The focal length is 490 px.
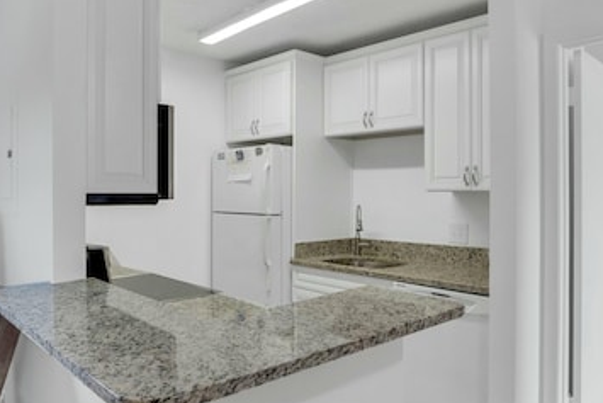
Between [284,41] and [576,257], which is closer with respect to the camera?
[576,257]

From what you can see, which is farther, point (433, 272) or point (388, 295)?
point (433, 272)

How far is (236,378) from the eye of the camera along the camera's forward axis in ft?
2.97

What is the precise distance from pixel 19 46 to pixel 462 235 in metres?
2.77

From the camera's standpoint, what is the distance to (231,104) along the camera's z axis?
156 inches

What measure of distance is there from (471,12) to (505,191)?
132cm

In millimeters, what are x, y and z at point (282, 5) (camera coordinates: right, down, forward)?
(-111, -1079, 2664)

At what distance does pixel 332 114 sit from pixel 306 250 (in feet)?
3.36

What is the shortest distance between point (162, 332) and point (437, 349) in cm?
194

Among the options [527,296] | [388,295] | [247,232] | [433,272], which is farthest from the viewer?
[247,232]

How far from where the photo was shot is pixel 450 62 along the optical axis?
293cm

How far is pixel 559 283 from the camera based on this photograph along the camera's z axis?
7.72 feet

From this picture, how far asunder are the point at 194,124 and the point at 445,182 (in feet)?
6.53

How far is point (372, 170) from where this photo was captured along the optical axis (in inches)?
150

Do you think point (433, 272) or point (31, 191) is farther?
point (433, 272)

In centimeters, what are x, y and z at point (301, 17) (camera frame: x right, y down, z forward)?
(-1, -114, 301)

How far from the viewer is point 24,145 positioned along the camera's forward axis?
79.9 inches

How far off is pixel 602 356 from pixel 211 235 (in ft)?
8.87

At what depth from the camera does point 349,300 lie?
1.50 metres

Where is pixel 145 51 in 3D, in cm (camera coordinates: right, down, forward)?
(-67, -64, 204)

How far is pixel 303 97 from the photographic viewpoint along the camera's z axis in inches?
139

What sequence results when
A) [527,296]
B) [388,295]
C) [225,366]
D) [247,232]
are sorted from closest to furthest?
[225,366] < [388,295] < [527,296] < [247,232]

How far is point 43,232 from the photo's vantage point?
1839 millimetres
